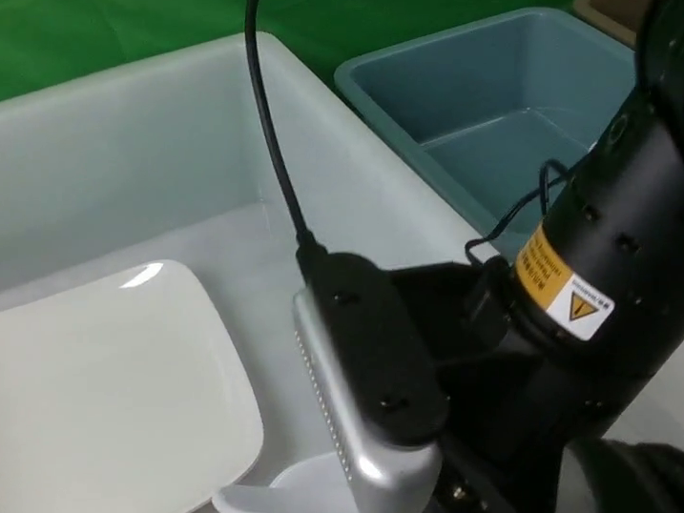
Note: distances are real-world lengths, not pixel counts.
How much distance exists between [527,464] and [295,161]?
0.431 metres

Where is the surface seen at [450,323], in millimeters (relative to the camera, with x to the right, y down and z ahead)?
(36, 22, 284)

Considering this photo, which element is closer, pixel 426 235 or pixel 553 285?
pixel 553 285

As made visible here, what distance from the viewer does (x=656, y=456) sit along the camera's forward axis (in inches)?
4.31

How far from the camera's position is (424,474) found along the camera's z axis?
0.229 m

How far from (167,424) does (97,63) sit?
0.312m

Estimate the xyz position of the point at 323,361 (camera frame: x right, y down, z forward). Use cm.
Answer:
(-0.5, 3.1, 25.5)

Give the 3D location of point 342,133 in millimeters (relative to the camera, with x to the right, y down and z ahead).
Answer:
(0, -83, 583)

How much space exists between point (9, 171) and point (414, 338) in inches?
19.60

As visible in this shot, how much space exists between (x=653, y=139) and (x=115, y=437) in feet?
1.398

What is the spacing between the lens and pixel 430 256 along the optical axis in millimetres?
504

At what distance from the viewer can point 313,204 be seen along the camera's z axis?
2.201 feet

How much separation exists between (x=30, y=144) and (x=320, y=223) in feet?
0.758

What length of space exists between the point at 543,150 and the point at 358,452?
615mm

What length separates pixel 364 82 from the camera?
0.783 metres

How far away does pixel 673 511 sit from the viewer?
96 mm

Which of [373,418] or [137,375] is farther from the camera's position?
[137,375]

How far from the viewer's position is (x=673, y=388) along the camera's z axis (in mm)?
570

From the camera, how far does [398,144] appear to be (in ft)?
2.196

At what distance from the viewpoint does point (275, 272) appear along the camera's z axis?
0.693 m

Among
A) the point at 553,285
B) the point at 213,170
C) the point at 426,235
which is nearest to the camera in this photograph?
the point at 553,285

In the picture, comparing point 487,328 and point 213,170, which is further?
point 213,170

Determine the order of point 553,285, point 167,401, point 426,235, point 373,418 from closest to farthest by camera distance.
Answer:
1. point 373,418
2. point 553,285
3. point 426,235
4. point 167,401
